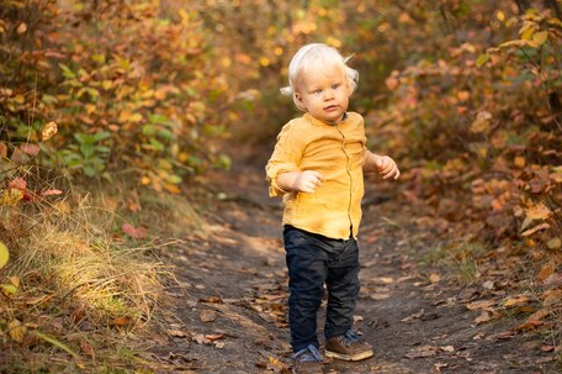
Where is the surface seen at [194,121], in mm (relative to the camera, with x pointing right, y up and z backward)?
(-836, 630, -7167)

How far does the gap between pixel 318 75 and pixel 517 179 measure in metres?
2.17

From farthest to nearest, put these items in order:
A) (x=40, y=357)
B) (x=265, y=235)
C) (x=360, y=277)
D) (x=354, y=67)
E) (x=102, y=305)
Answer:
(x=354, y=67), (x=265, y=235), (x=360, y=277), (x=102, y=305), (x=40, y=357)

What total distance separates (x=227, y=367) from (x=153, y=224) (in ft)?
8.43

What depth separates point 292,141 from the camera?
3909 mm

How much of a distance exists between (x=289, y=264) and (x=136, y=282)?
33.1 inches

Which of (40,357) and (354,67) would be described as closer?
(40,357)

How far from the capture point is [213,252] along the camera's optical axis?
608 cm

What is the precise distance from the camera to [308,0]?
14681 mm

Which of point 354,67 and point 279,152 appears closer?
point 279,152

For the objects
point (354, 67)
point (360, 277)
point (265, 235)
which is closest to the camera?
point (360, 277)

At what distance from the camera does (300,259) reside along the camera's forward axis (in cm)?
390

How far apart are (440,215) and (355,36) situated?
5.47 metres

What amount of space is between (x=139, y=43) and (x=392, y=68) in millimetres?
5476

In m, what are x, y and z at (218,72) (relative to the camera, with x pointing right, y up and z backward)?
(-0.85, 1.56, -10.11)

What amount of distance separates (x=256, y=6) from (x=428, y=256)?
11.3m

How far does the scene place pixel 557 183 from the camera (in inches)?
190

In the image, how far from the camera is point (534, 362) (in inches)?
136

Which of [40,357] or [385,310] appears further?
[385,310]

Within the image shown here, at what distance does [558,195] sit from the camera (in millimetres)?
5236

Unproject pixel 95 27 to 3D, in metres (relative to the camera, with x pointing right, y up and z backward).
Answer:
(-1.63, 1.40, -6.56)

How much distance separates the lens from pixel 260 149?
13747 millimetres

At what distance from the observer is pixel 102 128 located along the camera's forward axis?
20.4 ft
